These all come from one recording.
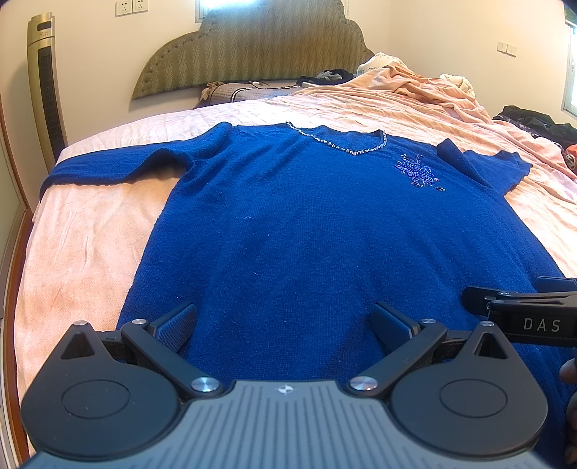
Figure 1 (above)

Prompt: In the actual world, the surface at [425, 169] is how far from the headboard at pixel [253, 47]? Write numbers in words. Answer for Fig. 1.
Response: One hundred forty-five centimetres.

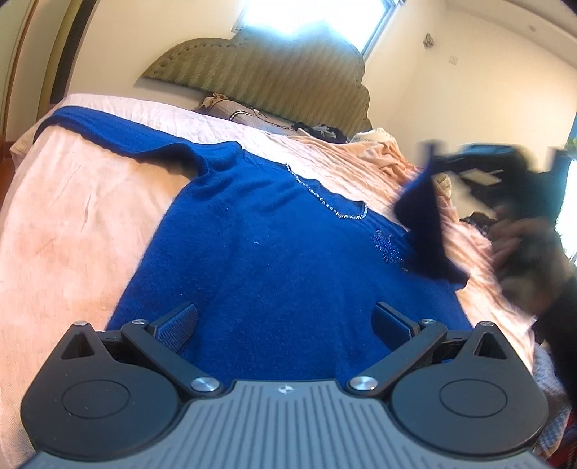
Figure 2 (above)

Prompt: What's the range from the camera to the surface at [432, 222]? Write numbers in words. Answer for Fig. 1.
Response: Twenty-two centimetres.

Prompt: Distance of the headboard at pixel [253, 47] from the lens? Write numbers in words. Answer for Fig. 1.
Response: One hundred twenty-eight centimetres.

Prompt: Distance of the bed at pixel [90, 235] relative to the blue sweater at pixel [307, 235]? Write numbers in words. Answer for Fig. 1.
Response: Eighteen centimetres.

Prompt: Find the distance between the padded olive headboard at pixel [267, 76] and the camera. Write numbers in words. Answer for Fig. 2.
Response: One hundred forty-one centimetres.

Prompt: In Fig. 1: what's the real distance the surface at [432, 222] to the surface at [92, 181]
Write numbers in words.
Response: Thirty-eight centimetres.

